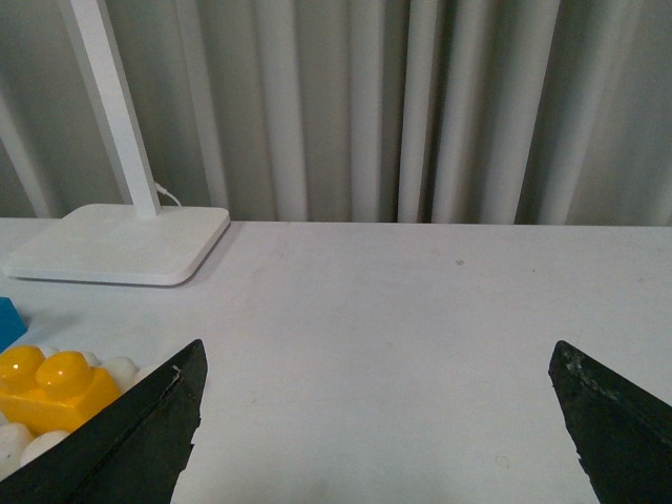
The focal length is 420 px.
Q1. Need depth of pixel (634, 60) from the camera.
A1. 0.461 metres

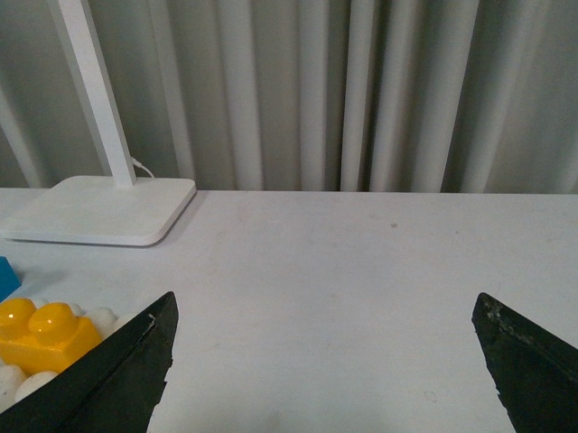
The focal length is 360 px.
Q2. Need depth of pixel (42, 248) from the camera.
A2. 0.426 metres

